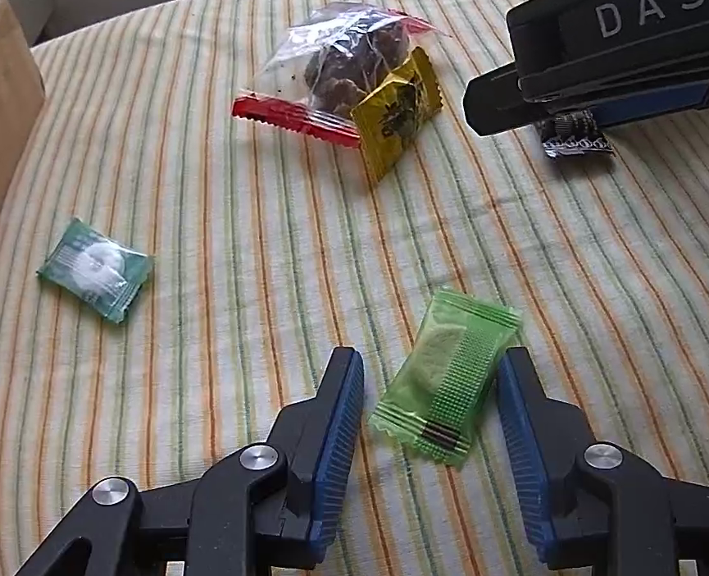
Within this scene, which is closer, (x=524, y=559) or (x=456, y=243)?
(x=524, y=559)

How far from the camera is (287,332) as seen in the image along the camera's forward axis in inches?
5.48

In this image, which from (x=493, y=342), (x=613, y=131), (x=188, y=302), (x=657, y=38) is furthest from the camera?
(x=613, y=131)

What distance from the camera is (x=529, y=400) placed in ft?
0.313

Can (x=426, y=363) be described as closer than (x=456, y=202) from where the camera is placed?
Yes

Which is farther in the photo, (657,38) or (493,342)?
(493,342)

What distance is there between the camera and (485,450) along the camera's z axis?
4.55 inches

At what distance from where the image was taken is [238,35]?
0.215m

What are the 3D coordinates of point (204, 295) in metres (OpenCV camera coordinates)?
(-0.045, 0.003, 0.147)

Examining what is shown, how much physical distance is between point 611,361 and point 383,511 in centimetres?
7.2

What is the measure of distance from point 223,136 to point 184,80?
4.7cm

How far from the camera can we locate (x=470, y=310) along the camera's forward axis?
0.431ft

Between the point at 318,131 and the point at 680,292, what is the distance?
12.9 cm

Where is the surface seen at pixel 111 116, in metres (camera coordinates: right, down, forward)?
(-0.109, -0.071, 0.195)

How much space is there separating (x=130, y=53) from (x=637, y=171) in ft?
0.784

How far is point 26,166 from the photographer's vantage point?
186 mm

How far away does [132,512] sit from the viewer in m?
0.071

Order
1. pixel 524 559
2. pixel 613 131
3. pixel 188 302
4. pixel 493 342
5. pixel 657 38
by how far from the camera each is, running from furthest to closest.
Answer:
pixel 613 131 → pixel 188 302 → pixel 493 342 → pixel 524 559 → pixel 657 38

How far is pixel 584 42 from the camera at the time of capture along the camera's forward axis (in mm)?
73

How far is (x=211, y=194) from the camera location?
167 millimetres

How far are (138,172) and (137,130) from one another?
0.025 meters

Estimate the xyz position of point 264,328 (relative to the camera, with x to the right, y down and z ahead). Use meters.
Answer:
(-0.025, 0.012, 0.140)
